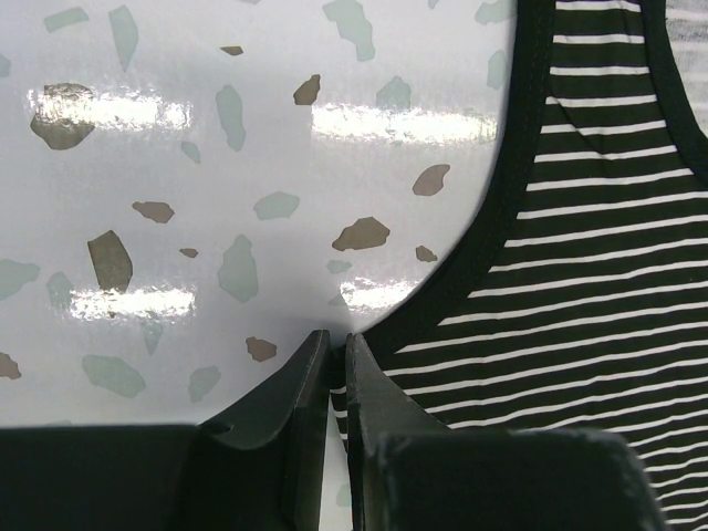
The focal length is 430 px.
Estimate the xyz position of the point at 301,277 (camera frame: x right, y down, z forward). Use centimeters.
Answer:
(-2.0, 0.3, 14.3)

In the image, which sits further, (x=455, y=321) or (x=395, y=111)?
(x=455, y=321)

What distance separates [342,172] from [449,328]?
6.8cm

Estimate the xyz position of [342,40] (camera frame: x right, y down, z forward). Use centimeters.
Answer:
(-0.5, -6.7, 12.5)

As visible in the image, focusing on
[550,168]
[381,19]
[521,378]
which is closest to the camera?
[381,19]

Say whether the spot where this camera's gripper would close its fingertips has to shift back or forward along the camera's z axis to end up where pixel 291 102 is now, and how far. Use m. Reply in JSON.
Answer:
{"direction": "back", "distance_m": 0.021}

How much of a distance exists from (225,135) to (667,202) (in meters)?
0.161

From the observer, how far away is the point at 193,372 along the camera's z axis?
14.5 centimetres

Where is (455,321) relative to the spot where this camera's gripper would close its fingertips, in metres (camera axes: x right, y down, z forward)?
(0.043, -0.005, 0.009)

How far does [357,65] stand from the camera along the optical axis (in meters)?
0.128

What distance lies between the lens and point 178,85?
12.0 centimetres

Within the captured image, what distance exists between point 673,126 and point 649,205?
0.028m

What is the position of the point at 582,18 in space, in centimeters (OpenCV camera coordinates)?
(7.0, -8.0, 13.5)

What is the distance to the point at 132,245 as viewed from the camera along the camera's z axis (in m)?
0.130

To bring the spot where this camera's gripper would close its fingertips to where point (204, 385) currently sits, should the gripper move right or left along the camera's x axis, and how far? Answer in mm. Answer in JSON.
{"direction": "left", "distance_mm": 46}

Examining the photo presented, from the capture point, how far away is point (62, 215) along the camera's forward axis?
0.124 metres

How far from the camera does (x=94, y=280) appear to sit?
130 mm

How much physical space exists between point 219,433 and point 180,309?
0.078 m

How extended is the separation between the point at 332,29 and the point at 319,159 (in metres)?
0.037

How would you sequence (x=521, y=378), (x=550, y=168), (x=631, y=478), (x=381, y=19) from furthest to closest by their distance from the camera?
(x=521, y=378), (x=550, y=168), (x=381, y=19), (x=631, y=478)

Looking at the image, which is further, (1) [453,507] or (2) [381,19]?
(2) [381,19]

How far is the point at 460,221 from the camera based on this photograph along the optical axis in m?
0.149

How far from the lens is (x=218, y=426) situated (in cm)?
7.3

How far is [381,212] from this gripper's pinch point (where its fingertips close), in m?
0.046

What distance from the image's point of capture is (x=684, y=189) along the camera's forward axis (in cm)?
16.2

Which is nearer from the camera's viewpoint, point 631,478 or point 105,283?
point 631,478
